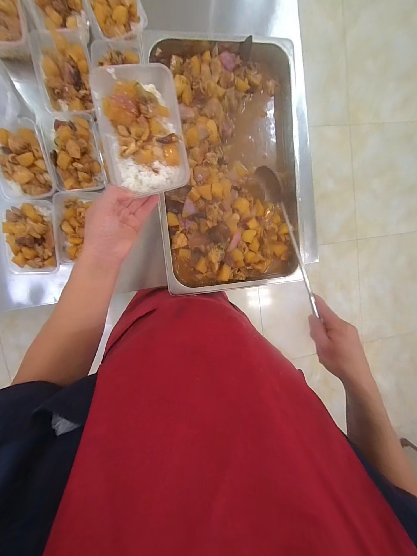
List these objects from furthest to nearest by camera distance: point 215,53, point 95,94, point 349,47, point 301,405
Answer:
point 349,47 → point 215,53 → point 95,94 → point 301,405

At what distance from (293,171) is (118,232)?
413mm

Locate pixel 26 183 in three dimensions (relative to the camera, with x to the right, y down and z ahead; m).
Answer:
(-0.411, -0.212, 0.483)

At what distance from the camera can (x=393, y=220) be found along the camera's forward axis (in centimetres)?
153.9

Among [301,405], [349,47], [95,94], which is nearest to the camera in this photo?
[301,405]

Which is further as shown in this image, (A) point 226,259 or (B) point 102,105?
(A) point 226,259

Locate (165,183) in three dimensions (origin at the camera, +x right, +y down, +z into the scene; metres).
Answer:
(-0.069, -0.151, 0.341)

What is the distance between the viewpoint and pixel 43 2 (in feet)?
1.472

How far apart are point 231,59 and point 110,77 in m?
0.318

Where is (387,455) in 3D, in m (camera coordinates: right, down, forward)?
(0.256, 0.253, 0.305)

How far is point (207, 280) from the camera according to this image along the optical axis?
507mm

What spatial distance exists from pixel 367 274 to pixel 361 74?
139.4 cm

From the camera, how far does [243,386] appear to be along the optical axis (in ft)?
0.811

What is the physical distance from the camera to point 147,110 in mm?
294

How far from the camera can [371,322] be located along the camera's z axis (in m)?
1.584

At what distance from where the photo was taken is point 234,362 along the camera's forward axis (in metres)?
0.277

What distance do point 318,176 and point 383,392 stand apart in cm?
168.6

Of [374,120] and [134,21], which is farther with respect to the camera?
[374,120]

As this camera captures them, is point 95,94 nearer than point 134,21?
Yes

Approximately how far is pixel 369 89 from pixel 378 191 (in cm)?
70.4

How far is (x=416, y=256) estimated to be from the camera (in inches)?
62.94

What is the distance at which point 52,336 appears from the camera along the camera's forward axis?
1.022 feet

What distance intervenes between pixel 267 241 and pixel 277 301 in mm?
1013
